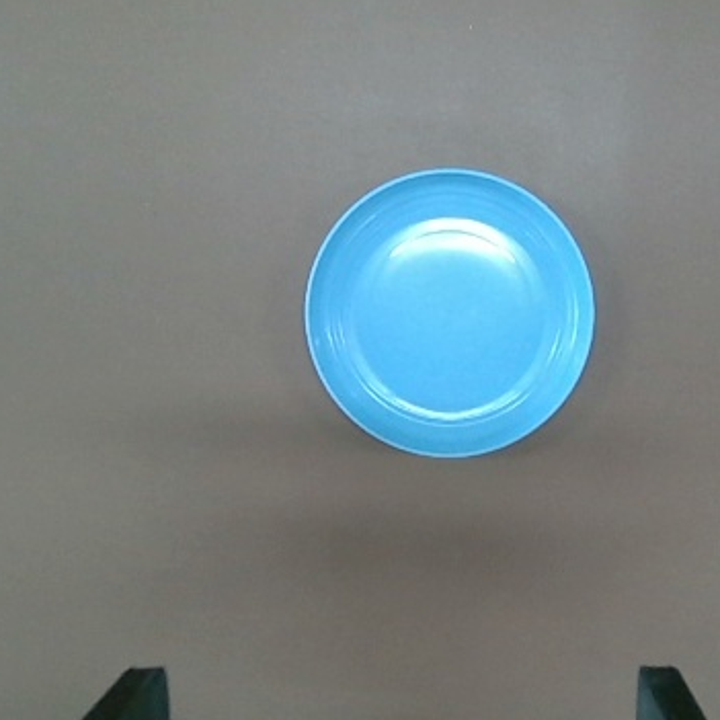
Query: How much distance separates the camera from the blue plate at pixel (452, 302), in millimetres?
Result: 561 mm
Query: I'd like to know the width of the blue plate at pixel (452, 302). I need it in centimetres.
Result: 19.7 cm
